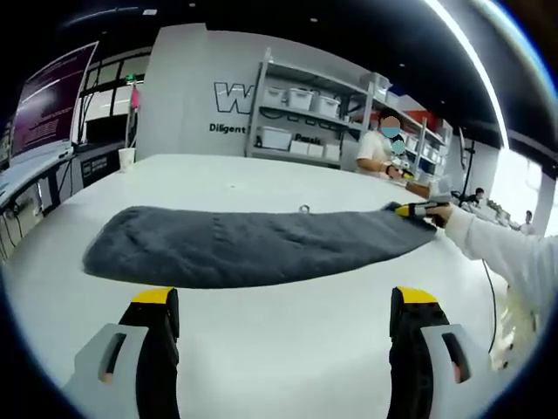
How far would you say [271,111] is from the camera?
2460 millimetres

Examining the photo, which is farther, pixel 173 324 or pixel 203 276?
pixel 203 276

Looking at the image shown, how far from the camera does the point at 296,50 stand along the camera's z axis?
6.991 feet

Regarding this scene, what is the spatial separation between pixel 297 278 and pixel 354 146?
5.758 ft

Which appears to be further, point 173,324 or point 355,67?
point 355,67

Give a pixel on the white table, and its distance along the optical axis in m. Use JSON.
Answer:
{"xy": [288, 349], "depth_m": 0.123}

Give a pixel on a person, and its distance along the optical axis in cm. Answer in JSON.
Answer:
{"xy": [379, 155], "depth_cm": 140.6}

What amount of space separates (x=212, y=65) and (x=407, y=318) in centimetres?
300.0

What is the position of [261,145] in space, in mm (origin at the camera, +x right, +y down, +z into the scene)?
(-284, -829, 2290)

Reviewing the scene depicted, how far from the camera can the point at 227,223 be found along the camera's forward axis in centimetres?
29.1

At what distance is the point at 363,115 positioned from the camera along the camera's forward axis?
8.870ft

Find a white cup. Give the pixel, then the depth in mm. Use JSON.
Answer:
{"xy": [127, 158], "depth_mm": 463}

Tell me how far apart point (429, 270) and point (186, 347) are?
0.378m

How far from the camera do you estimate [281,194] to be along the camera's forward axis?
501 millimetres

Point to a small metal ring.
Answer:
[304,209]

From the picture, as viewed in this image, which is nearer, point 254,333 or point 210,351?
point 210,351

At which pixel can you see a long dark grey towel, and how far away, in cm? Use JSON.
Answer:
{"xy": [244, 246], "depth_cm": 24.1}

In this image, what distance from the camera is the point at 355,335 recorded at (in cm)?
13.9

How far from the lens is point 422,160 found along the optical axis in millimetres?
3411

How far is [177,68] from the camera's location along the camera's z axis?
1.718 m

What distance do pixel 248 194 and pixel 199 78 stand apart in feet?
8.487

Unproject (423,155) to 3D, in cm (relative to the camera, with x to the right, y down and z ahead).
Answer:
(278.7, -106.4, 278.6)
